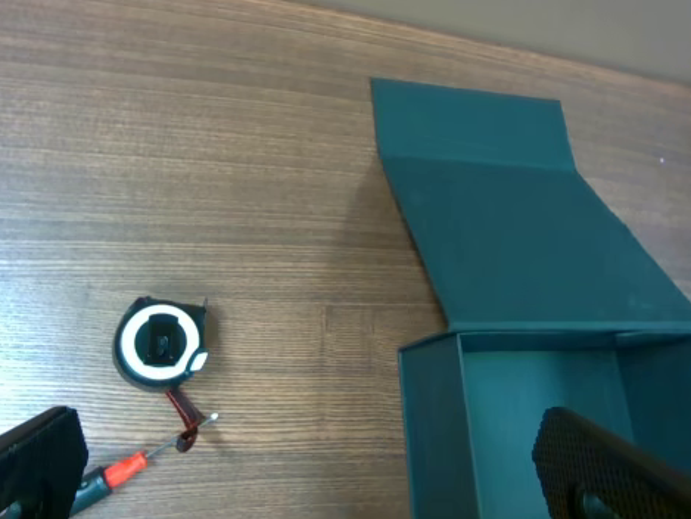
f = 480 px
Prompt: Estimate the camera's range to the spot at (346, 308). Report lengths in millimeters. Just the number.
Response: 359

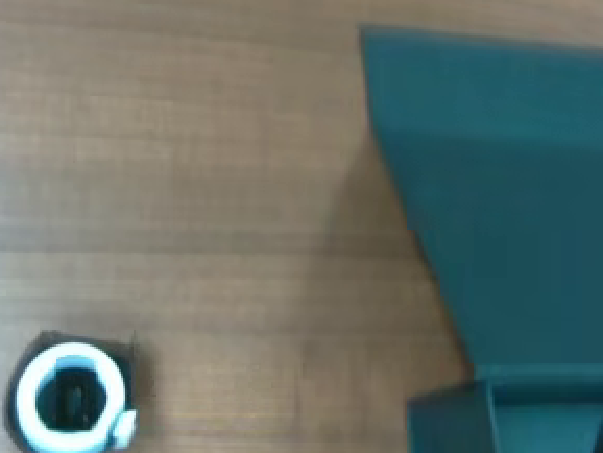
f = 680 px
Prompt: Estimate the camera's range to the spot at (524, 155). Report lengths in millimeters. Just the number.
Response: 429

